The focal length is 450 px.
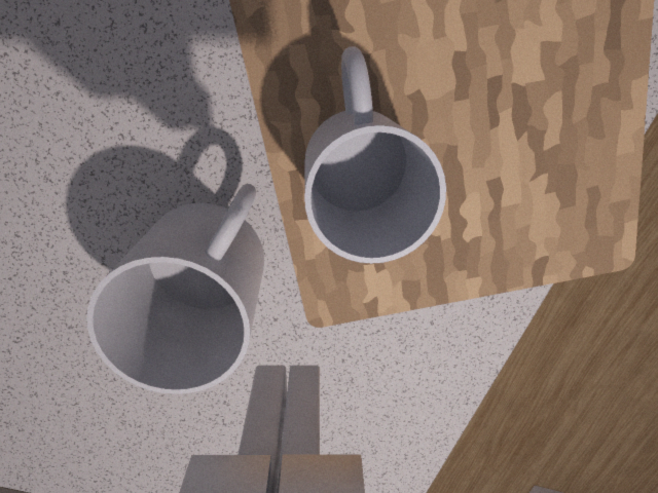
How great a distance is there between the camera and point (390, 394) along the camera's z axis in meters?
0.389

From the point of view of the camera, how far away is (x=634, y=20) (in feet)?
0.938

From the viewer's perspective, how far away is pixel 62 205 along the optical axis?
1.029 ft

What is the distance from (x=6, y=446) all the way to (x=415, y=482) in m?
0.365

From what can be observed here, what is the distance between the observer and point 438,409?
1.303 feet

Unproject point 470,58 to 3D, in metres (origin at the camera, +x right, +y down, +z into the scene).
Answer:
(0.090, -0.121, 0.290)

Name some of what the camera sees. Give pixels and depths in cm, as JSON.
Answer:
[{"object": "mug", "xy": [181, 304], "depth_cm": 34.0}]

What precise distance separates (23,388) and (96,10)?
0.295m

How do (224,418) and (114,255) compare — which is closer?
(114,255)

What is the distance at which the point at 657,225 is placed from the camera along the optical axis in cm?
102.9

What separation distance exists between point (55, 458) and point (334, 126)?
0.379m

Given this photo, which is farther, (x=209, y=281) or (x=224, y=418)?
(x=224, y=418)

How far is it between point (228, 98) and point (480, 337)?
26.6 cm

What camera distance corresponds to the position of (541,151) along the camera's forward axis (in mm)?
315

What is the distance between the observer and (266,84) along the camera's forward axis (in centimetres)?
29.0

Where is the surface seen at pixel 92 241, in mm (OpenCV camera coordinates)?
(-170, -3, 324)

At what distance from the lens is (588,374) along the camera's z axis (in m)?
1.178

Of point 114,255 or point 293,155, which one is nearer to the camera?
point 293,155
